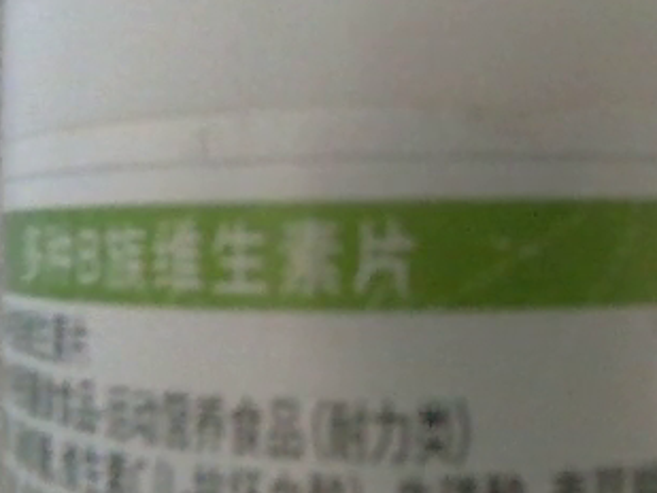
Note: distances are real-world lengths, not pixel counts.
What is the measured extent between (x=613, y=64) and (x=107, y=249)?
0.102 feet

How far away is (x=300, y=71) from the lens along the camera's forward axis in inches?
1.83

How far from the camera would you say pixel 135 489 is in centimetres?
4.9

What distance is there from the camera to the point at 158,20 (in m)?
0.050

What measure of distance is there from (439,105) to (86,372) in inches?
1.03

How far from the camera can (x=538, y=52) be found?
0.045 m

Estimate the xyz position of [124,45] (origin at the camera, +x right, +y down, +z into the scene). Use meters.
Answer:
(-0.012, -0.012, 0.051)

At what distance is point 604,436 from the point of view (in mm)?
44

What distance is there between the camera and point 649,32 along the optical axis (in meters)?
0.045

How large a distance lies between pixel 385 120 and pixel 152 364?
1.9 centimetres

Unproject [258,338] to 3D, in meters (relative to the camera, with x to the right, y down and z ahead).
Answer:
(-0.004, 0.005, 0.046)

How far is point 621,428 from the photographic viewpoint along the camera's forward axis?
0.144 ft

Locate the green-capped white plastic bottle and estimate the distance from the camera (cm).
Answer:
[428,124], 4.5 cm

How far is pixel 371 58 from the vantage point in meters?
0.046
